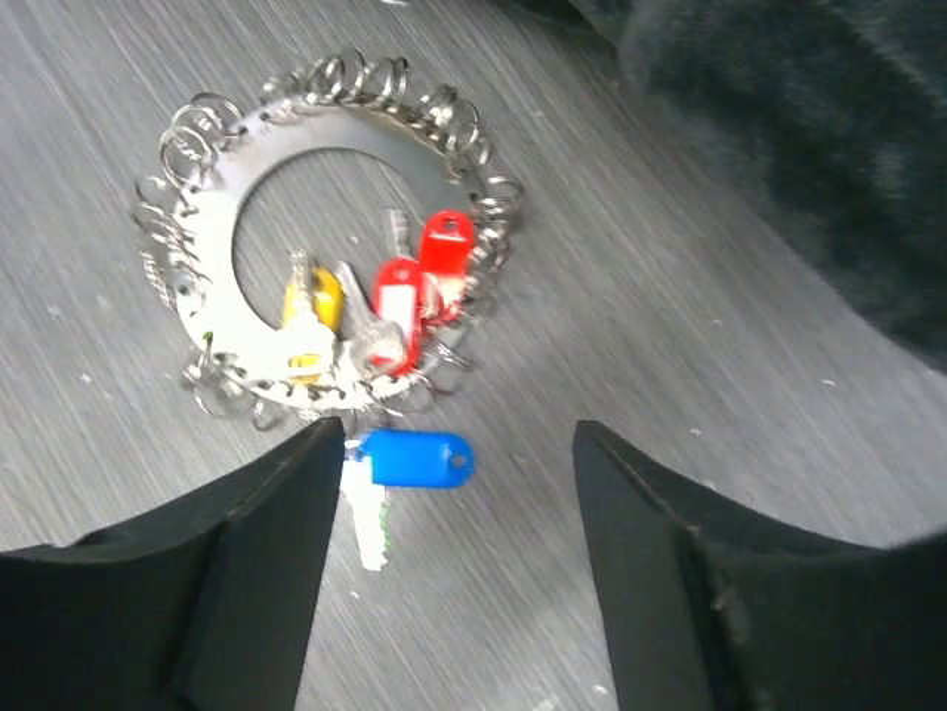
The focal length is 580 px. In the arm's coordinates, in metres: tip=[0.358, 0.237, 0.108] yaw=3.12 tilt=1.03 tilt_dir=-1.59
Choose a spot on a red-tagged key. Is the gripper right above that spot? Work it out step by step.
Red-tagged key: at (449, 237)
Spot straight below the gripper: (461, 441)
Error right in the image: about -0.005 m
Error up in the image: about 0.083 m
Image right, in the arm's axes = (cos(yaw), sin(yaw)) = (cos(3.12), sin(3.12)) = (-1.000, 0.022)
Image up, in the arm's axes = (-sin(yaw), cos(yaw)) = (-0.022, -1.000)
Move = error right * image right + error up * image up = -0.005 * (-1.000, 0.022) + 0.083 * (-0.022, -1.000) = (0.003, -0.083) m
New position = tip + move = (0.358, 0.237) + (0.003, -0.083) = (0.361, 0.154) m
Length of the move = sqrt(0.003^2 + (-0.083)^2) = 0.083 m
Lined up (within 0.02 m)? 0.083 >= 0.02, so no
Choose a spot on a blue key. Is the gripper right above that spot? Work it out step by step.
Blue key: at (419, 459)
Spot straight below the gripper: (461, 441)
Error right in the image: about -0.016 m
Error up in the image: about -0.007 m
Image right, in the arm's axes = (cos(yaw), sin(yaw)) = (cos(3.12), sin(3.12)) = (-1.000, 0.022)
Image up, in the arm's axes = (-sin(yaw), cos(yaw)) = (-0.022, -1.000)
Move = error right * image right + error up * image up = -0.016 * (-1.000, 0.022) + (-0.007) * (-0.022, -1.000) = (0.016, 0.007) m
New position = tip + move = (0.358, 0.237) + (0.016, 0.007) = (0.374, 0.244) m
Length of the move = sqrt(0.016^2 + 0.007^2) = 0.017 m
Lined up (within 0.02 m)? 0.017 < 0.02, so yes
